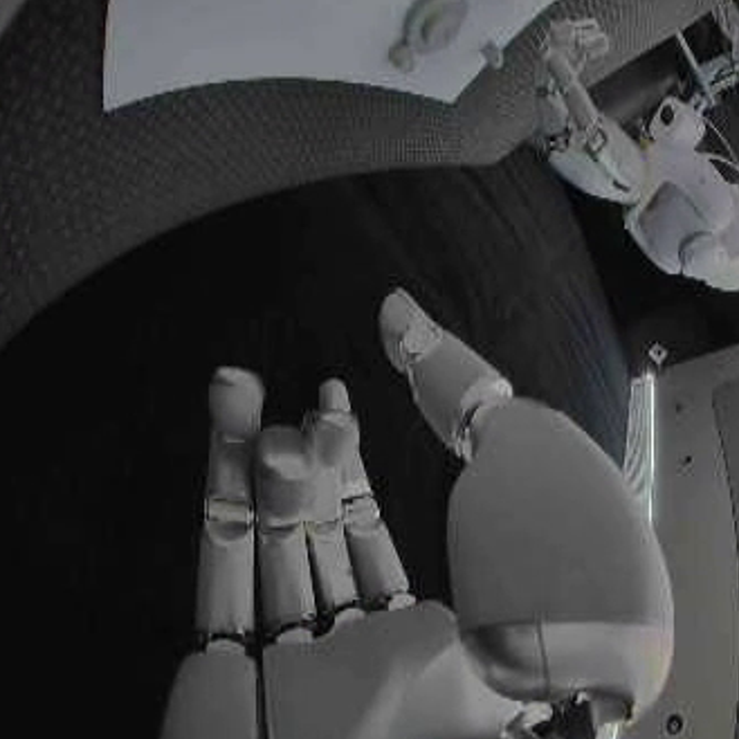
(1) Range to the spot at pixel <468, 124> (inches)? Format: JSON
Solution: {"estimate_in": 17.6}
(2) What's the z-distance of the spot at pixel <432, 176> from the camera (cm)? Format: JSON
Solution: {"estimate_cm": 114.9}
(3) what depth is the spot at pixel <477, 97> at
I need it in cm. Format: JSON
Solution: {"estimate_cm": 37.8}
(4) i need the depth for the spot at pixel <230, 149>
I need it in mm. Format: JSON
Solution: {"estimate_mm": 226}
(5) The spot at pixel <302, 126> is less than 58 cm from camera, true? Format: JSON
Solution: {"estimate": true}
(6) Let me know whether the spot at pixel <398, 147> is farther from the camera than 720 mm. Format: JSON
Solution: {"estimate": false}
